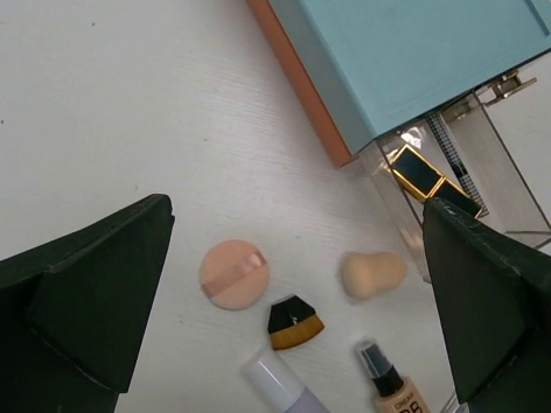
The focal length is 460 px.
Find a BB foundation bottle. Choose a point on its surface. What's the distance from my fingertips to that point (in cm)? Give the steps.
Where the fingertips would meet: at (294, 207), depth ≈ 14.9 cm
BB foundation bottle: at (404, 411), depth ≈ 37.0 cm
Forward = object depth − fingertip depth = 37.0 − 14.9 = 22.1 cm
Right of the fingertips ≈ 8.1 cm
Down from the fingertips ≈ 19.1 cm
Distance = √(forward² + right² + down²) = √(22.1² + 8.1² + 19.1²) = 30.3 cm
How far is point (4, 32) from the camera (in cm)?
42.4
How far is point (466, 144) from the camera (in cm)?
34.9
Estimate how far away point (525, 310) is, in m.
0.077
